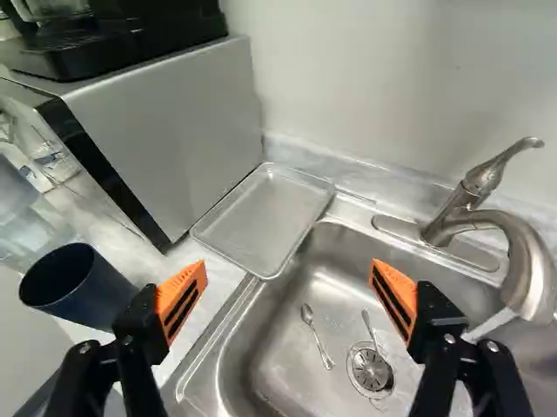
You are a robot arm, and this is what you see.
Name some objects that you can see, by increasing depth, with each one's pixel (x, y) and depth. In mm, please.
1. dark blue cup: [73, 281], 297 mm
2. silver microwave: [165, 138], 333 mm
3. metal sink strainer: [372, 375], 484 mm
4. metal tray: [259, 225], 505 mm
5. stainless steel sink: [282, 346], 513 mm
6. metal spoon: [306, 313], 557 mm

